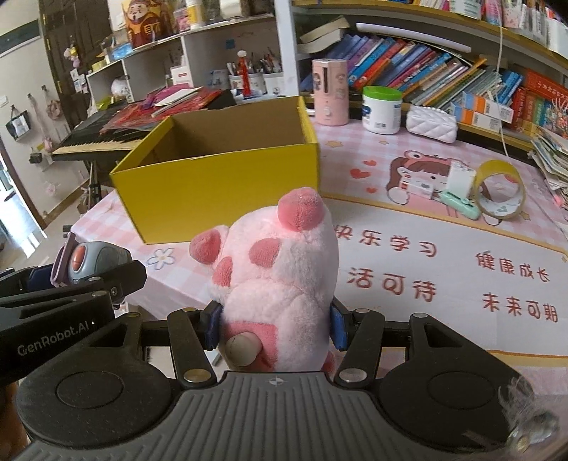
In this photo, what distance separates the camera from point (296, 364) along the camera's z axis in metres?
0.10

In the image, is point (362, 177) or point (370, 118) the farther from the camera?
point (370, 118)

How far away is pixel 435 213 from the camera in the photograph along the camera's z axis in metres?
0.33

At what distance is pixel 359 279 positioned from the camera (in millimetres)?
267

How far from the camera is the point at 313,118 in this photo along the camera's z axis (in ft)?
2.09

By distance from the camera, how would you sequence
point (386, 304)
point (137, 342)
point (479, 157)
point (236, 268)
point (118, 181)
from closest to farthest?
point (137, 342), point (236, 268), point (386, 304), point (118, 181), point (479, 157)

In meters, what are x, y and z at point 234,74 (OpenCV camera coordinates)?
(-0.152, -0.602, 0.852)

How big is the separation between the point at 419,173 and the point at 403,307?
28.2 centimetres

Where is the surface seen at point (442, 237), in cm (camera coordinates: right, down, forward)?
(21.7, 0.3, 29.4)

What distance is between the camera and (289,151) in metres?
0.25

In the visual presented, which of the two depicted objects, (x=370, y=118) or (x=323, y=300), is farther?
(x=370, y=118)

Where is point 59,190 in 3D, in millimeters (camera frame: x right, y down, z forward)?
(-2071, -426, 1893)

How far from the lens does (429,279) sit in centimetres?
25.2

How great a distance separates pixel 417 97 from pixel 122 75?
1.40 meters

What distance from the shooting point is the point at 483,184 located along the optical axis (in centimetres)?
37.3

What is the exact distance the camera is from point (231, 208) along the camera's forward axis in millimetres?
296

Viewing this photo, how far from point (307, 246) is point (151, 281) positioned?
0.857 ft

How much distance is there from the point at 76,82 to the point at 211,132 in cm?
202.6

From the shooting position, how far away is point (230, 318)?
0.348ft

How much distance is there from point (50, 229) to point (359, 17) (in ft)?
8.85

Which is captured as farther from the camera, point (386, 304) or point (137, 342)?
point (386, 304)

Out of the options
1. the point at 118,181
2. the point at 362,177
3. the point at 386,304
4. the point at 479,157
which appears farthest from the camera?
the point at 479,157

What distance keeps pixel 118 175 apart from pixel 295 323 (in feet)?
0.89
